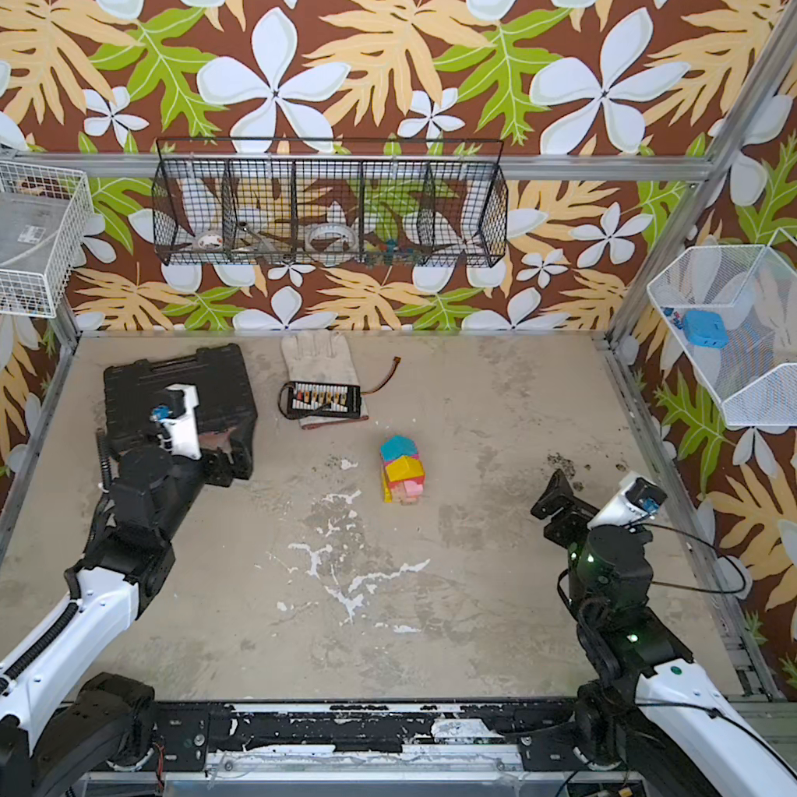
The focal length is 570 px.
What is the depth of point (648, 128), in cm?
91.9
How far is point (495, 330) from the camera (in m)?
1.266
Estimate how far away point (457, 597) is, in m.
0.879
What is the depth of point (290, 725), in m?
0.773
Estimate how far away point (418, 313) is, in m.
1.235
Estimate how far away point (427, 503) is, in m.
0.971
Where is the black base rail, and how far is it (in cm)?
(368, 736), 76.4 cm
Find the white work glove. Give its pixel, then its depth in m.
(313, 356), 1.171 m
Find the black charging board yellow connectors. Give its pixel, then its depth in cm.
(296, 398), 107.8 cm
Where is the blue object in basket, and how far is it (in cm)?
(708, 328), 87.2 cm
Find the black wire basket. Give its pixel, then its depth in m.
(229, 202), 0.984 m
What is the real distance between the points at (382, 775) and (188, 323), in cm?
90.2
